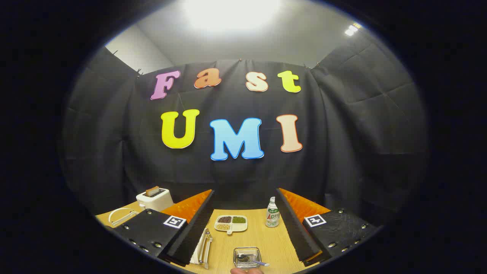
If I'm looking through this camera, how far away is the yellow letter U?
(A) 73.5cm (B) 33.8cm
A
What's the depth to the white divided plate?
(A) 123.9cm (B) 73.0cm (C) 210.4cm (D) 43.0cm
D
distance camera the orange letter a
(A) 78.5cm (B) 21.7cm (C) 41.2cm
A
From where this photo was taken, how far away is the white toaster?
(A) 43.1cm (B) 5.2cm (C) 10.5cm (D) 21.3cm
A
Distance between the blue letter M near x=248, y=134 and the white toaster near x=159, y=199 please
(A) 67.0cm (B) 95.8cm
A
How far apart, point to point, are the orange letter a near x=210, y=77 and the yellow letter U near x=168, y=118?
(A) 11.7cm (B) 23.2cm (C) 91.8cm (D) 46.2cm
D
